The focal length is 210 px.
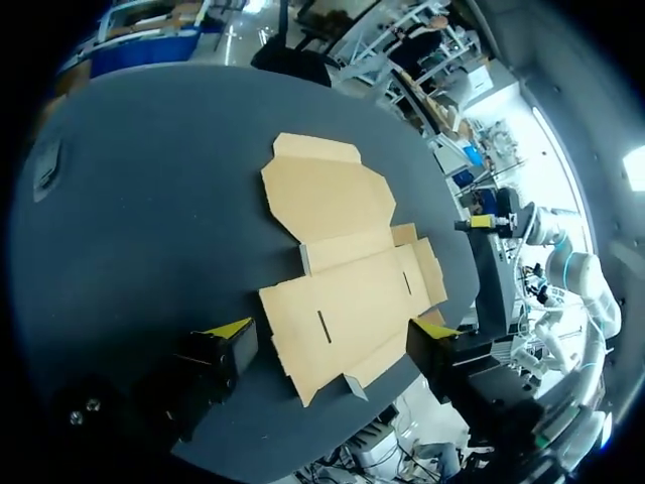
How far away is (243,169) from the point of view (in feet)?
0.814

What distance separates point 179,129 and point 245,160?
4.59 inches

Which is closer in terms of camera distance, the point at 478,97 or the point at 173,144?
the point at 173,144

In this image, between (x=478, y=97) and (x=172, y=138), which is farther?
(x=478, y=97)

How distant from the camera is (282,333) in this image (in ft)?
0.660

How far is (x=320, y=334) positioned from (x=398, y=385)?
185 millimetres

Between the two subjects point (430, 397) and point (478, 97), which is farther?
point (478, 97)

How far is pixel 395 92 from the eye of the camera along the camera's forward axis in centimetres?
262.2

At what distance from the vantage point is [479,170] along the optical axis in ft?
10.610

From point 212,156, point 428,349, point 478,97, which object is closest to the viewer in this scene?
point 428,349

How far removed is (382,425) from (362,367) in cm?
98.4

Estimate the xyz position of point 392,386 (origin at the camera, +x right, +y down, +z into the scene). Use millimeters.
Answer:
(101, 227, 285)

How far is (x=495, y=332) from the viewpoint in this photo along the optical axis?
36.43 inches

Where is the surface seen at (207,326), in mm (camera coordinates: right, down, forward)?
(-124, 77, 176)

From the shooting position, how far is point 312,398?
212mm

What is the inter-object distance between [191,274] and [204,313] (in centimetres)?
4.1

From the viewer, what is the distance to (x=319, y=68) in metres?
1.103

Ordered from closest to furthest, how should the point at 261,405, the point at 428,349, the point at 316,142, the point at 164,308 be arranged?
the point at 428,349 < the point at 164,308 < the point at 261,405 < the point at 316,142

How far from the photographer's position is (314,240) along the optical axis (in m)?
0.280

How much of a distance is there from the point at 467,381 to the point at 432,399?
212.0 centimetres

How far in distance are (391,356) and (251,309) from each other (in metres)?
0.227

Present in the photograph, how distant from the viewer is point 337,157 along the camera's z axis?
0.356 meters

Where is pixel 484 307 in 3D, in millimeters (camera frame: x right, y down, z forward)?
(919, 349, 996)
